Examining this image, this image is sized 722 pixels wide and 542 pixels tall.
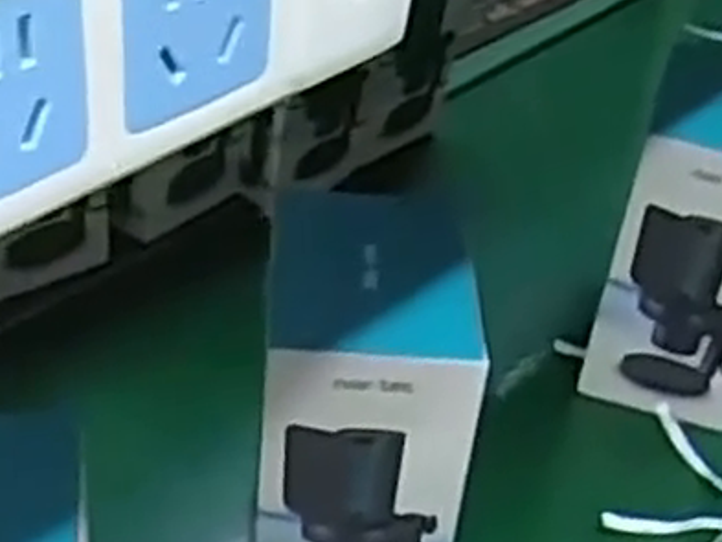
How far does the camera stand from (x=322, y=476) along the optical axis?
750mm

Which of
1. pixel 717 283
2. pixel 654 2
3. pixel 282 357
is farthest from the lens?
pixel 654 2

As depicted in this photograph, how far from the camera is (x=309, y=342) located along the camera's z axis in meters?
0.706

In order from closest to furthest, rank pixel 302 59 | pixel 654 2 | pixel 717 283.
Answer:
pixel 302 59, pixel 717 283, pixel 654 2

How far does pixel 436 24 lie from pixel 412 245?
45.9 cm

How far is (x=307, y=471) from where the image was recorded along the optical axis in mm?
749

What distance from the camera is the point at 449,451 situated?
29.12 inches

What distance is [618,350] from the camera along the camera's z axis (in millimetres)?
1004

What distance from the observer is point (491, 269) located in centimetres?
195.6

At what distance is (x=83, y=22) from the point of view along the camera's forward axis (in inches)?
8.25

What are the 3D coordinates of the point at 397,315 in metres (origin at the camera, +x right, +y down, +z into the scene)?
(0.020, 0.024, 0.724)

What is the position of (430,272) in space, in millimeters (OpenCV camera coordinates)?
(39, 1, 753)

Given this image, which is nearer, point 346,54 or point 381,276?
point 346,54

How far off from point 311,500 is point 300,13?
54.4cm

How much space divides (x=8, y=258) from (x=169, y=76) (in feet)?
2.689

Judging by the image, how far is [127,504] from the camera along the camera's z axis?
3.963 feet

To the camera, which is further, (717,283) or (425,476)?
(717,283)

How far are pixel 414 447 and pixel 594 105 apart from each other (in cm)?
117.0

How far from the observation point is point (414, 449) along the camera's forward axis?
0.736 meters

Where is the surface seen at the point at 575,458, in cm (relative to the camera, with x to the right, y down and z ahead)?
(16.6, 14.4, 104.1)

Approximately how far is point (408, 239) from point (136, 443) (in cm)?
51.7

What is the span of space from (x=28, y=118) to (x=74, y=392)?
3.222 ft
